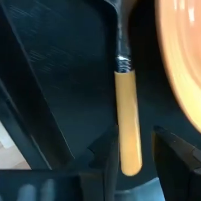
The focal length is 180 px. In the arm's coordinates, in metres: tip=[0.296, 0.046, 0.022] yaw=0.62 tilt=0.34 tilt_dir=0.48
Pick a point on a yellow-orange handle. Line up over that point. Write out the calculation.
Yellow-orange handle: at (127, 111)
Going straight down, the gripper lands at: (128, 121)
Gap right in the picture ≈ 0.000 m
Gap up in the picture ≈ 0.006 m
Picture right, in the arm's axes = (cos(yaw), sin(yaw)) = (cos(0.62), sin(0.62)) = (0.814, 0.581)
Picture up, in the arm's axes = (-sin(yaw), cos(yaw)) = (-0.581, 0.814)
Move = gap right × picture right + gap up × picture up = 0.000 × (0.814, 0.581) + 0.006 × (-0.581, 0.814) = (-0.003, 0.005) m
Target = tip + move = (0.296, 0.046) + (-0.003, 0.005) = (0.293, 0.051) m
Distance to move = √((-0.003)² + 0.005²) = 0.006 m
Lined up to begin with (within 0.02 m)? 0.006 < 0.02, so yes
